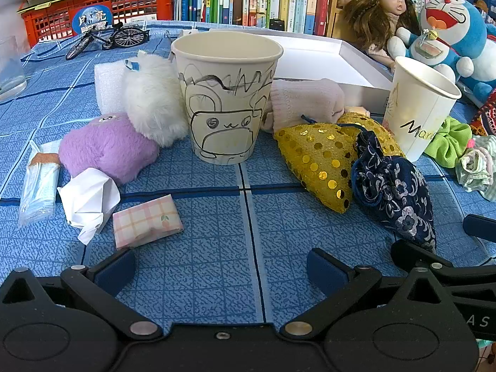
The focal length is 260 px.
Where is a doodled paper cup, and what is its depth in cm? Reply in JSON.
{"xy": [227, 69], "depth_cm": 14.5}
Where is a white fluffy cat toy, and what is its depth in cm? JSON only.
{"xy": [154, 104], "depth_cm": 16.7}
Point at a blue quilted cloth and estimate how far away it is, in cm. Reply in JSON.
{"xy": [235, 265], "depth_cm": 15.0}
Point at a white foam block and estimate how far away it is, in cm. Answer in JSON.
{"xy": [109, 74], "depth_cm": 22.0}
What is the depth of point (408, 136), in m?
0.204
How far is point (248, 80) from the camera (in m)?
0.153
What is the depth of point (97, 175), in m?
0.155
